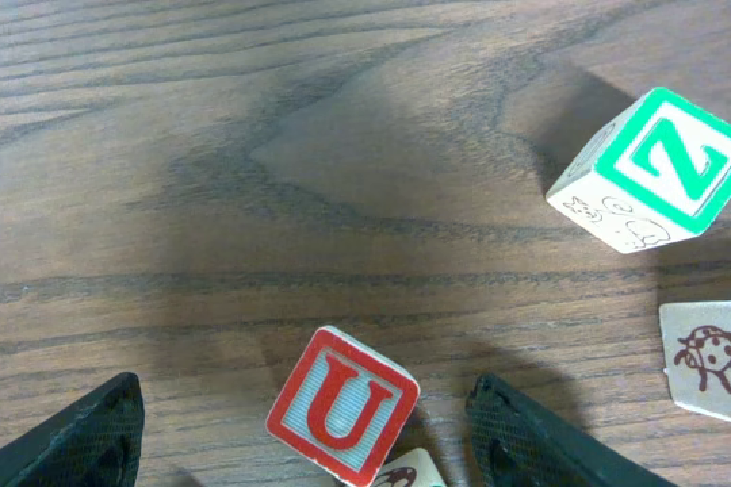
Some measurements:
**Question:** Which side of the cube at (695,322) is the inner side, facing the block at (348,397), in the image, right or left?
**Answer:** Left.

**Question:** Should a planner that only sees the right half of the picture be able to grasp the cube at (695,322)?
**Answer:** Yes.

